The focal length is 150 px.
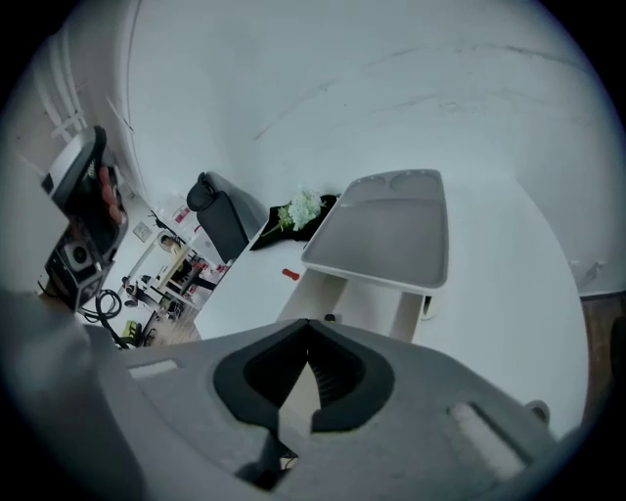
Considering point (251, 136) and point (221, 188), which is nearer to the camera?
point (251, 136)

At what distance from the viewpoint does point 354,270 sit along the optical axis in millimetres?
173

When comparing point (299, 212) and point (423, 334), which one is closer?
point (423, 334)

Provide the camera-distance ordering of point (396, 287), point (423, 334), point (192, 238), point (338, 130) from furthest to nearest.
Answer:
point (192, 238)
point (338, 130)
point (423, 334)
point (396, 287)

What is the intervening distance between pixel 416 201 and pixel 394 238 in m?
0.08

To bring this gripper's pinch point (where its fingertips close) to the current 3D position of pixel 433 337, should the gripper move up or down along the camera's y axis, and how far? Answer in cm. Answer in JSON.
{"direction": "down", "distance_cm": 7.6}

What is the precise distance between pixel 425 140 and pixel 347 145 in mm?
199

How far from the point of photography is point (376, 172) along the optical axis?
372 mm

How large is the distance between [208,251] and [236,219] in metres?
0.97

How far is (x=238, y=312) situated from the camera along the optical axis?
1.244 ft

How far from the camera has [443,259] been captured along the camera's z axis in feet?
0.41

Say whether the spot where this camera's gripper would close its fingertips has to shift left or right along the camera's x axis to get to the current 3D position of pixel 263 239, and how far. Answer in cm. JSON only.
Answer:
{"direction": "left", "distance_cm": 17.5}

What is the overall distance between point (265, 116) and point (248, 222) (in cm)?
67.7

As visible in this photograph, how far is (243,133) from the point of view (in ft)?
1.44

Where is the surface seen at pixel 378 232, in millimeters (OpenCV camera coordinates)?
(91, -23, 194)

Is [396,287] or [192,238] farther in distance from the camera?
[192,238]

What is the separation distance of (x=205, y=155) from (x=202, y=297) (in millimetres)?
1927

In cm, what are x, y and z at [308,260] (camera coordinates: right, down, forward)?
(-0.5, 1.7, 22.4)

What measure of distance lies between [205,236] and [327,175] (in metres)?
1.46

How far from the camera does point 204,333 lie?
37.7cm

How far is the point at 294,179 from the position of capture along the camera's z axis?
0.53m

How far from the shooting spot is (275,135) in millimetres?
409

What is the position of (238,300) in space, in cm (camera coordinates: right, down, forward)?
(-22.3, 15.6, 41.0)

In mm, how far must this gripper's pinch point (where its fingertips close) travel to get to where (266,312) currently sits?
275

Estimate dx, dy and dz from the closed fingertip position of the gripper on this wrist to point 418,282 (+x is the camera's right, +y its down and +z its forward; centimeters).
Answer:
(11.1, -2.1, 1.9)

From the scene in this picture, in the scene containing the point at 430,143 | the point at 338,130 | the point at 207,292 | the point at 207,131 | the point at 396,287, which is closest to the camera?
the point at 396,287

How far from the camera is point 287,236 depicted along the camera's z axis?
1.530 feet
